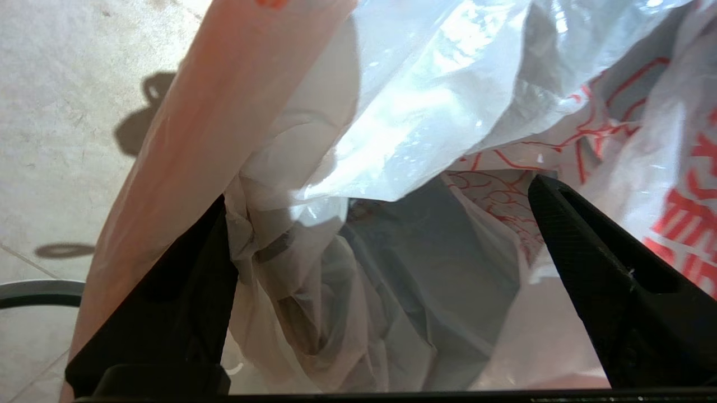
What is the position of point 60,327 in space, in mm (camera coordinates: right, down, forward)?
(-289, 118, 352)

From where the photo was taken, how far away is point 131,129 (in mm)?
318

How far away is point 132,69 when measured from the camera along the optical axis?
304mm

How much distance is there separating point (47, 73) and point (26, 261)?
16.8 centimetres

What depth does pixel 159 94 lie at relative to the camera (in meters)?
0.318

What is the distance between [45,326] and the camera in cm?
34.7

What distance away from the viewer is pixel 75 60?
0.291m

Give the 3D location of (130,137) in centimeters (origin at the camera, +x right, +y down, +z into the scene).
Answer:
(-20.1, -6.0, 32.0)

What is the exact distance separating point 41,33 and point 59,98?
47 millimetres

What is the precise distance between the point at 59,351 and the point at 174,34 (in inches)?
12.81

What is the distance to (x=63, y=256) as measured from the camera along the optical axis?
0.333m

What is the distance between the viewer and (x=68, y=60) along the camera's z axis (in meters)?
0.290

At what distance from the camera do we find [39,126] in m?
0.297

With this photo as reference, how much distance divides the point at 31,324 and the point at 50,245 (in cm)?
8.3

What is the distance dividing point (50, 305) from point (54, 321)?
28 millimetres

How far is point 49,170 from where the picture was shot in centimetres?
30.9

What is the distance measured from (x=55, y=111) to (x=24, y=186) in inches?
2.78

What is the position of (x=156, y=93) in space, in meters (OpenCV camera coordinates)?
(-0.177, -0.098, 0.316)
